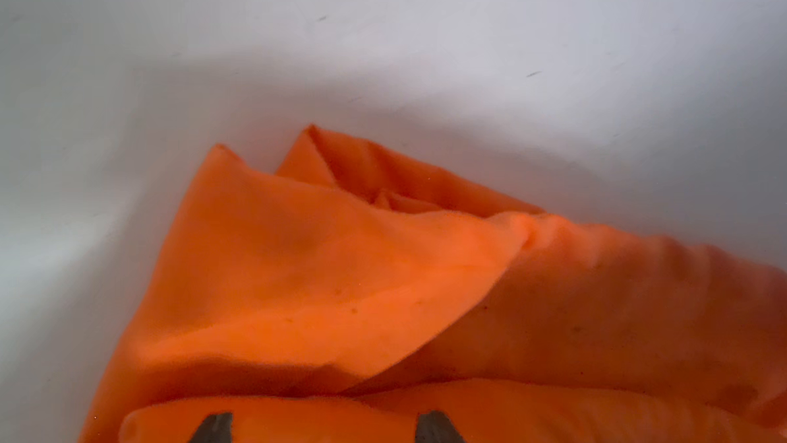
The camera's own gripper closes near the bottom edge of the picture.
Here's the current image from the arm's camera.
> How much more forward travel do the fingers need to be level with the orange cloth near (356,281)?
about 1.0 in
